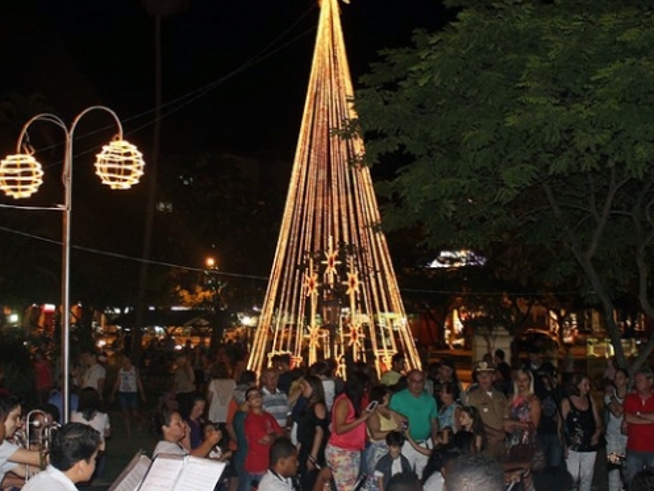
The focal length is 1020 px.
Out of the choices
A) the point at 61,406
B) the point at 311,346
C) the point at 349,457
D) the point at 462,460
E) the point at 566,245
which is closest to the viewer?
the point at 462,460

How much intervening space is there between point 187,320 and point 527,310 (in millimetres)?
16799

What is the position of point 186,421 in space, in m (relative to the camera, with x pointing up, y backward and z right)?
(-1.75, -10.21, -1.40)

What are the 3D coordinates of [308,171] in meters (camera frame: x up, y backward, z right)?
(1.55, -21.53, -0.39)

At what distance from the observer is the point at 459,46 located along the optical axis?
12.8 meters

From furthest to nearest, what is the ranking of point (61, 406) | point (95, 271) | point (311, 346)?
point (95, 271)
point (311, 346)
point (61, 406)

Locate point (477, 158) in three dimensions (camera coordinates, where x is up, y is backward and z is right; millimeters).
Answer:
(1100, -12943, 1900)

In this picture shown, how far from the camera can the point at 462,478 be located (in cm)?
401

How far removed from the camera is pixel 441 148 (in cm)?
1386

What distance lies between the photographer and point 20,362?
2744 centimetres

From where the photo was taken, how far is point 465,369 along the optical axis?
38.8m

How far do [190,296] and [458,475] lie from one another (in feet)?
127

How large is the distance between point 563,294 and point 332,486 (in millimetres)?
29016

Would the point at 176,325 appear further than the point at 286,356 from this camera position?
Yes

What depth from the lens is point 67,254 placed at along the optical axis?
12387mm

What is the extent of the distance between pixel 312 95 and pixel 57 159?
18.0 meters

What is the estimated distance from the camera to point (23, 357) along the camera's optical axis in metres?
27.7

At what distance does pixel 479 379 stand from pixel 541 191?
483cm

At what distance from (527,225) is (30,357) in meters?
15.7

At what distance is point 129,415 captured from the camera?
20988 millimetres

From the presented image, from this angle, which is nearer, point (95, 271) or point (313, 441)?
point (313, 441)

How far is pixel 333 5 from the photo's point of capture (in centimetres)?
1988

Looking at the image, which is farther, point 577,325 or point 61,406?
point 577,325
